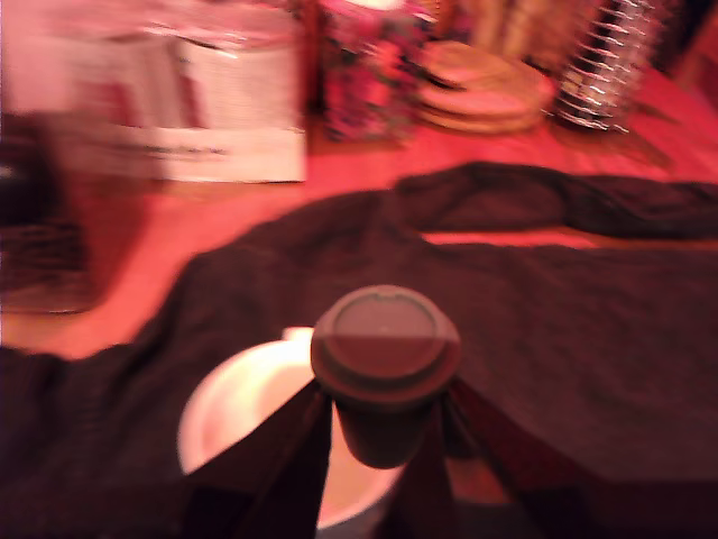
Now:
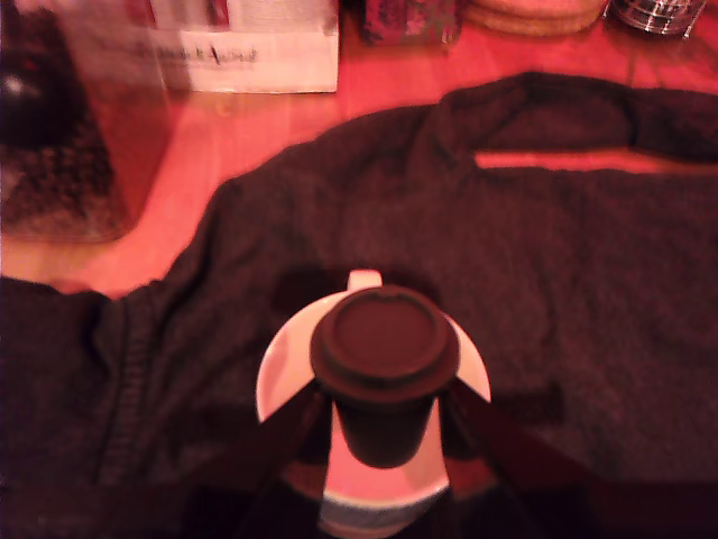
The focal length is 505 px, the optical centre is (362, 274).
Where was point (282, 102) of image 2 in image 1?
[251, 190]
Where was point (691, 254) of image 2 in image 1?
[626, 319]
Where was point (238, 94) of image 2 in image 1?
[211, 183]
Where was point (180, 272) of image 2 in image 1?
[142, 337]
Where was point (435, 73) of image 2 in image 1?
[393, 165]
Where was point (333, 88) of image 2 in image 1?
[299, 177]
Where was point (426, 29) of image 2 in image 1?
[385, 128]
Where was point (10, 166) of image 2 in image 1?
out of view
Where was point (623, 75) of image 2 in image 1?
[564, 165]
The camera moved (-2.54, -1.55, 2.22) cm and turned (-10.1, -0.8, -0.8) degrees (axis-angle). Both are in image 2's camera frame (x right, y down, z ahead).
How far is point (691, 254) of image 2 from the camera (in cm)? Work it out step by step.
In image 1: (626, 319)
Lens distortion: small
Corrected for the turn = (626, 319) rotated by (10.1, 0.8, 0.8) degrees = (635, 234)
Parallax in x = 635 − 691 = -56 px
Pixels from centre = 635 − 362 = 273 px
Depth = (focal length × move right − pixels from centre × move ahead) ÷ parallax = (505 × (-2.54) − 273 × 2.22) ÷ (-56) = (-1282.7 − 606.06) ÷ (-56) = -1888.76 ÷ (-56) = 33.7 cm
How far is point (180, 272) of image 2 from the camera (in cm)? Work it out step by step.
In image 1: (142, 337)
Lens distortion: small
Corrected for the turn = (142, 337) rotated by (10.1, 0.8, 0.8) degrees = (151, 245)
Parallax in x = 151 − 180 = -29 px
Pixels from centre = 151 − 362 = -211 px
Depth = (focal length × move right − pixels from centre × move ahead) ÷ parallax = (505 × (-2.54) − (-211) × 2.22) ÷ (-29) = (-1282.7 − (-468.42)) ÷ (-29) = -814.28 ÷ (-29) = 28.1 cm
